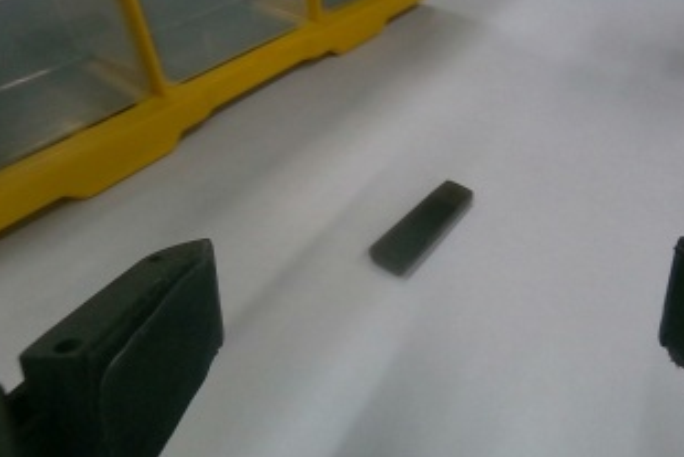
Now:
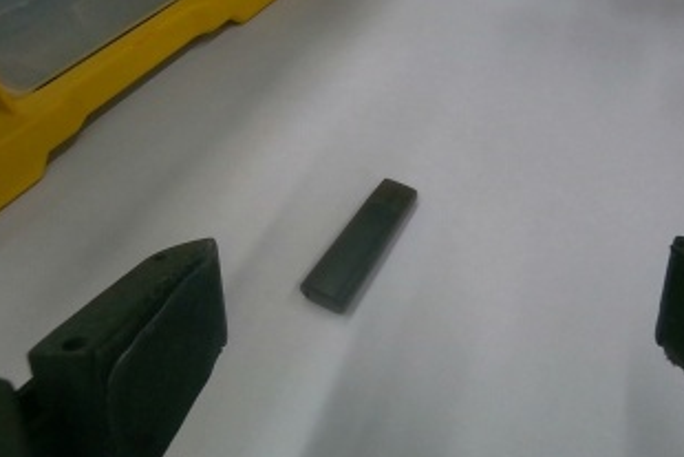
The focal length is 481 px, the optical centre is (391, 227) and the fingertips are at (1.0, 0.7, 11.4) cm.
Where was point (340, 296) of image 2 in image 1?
[400, 263]
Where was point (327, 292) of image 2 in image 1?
[391, 256]
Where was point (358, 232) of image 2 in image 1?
[419, 218]
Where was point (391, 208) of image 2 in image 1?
[450, 203]
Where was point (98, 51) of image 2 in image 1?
[230, 60]
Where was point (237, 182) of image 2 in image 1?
[324, 171]
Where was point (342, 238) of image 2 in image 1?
[407, 218]
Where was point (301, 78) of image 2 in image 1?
[383, 100]
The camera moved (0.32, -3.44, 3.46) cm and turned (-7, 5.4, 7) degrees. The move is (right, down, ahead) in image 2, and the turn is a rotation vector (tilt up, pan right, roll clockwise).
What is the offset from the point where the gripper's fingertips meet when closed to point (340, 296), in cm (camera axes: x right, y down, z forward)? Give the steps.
Match in image 1: (400, 263)
Lens distortion: small
With the camera's turn undone = (400, 263) rotated by (7, -5.4, -7) degrees = (355, 206)
Parallax in y = 206 - 296 = -90 px
Pixels from centre = 206 - 227 = -21 px
Depth = (focal length * move down - pixels from centre * move ahead) / parallax = (481 * (-3.44) - (-21) * 3.46) / (-90) = (-1654.64 - (-72.66)) / (-90) = -1581.98 / (-90) = 17.6 cm
Right of the camera = (x - centre x) * depth / focal length = (340 - 391) * 17.6 / 481 = -1.9 cm
Down from the camera = (y - centre y) * depth / focal length = (296 - 227) * 17.6 / 481 = 2.5 cm
Offset = (right, down, depth) - fingertips = (-1.9, 2.5, 17.6) - (1.0, 0.7, 11.4) = (-2.9, 1.8, 6.2) cm
Between the fingers? no
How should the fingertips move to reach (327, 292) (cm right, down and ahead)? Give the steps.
Match in image 1: (391, 256)
Lens distortion: small
With the camera's turn undone = (391, 256) rotated by (7, -5.4, -7) degrees = (346, 200)
Parallax in y = 200 - 292 = -92 px
Pixels from centre = 200 - 227 = -27 px
Depth = (focal length * move down - pixels from centre * move ahead) / parallax = (481 * (-3.44) - (-27) * 3.46) / (-92) = (-1654.64 - (-93.42)) / (-92) = -1561.22 / (-92) = 17.0 cm
Right of the camera = (x - centre x) * depth / focal length = (327 - 391) * 17.0 / 481 = -2.3 cm
Down from the camera = (y - centre y) * depth / focal length = (292 - 227) * 17.0 / 481 = 2.3 cm
Offset = (right, down, depth) - fingertips = (-2.3, 2.3, 17.0) - (1.0, 0.7, 11.4) = (-3.3, 1.6, 5.6) cm
Between the fingers? no
